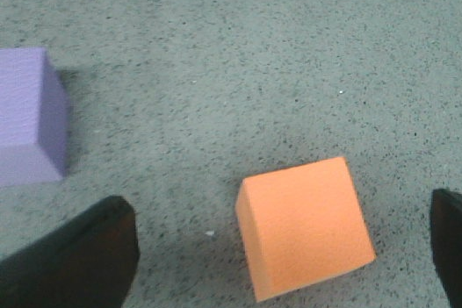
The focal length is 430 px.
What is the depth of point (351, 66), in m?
0.354
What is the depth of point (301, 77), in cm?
34.1
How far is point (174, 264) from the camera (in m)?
0.265
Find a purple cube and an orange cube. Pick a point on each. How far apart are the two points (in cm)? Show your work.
Purple cube: at (33, 103), depth ≈ 23.0 cm
Orange cube: at (305, 235), depth ≈ 22.4 cm
Difference across the image ≈ 15.9 cm
Depth difference = 23.0 − 22.4 = 0.6 cm
Distance = √(difference across the image² + depth difference²) = √(15.9² + 0.6²) = 15.9 cm
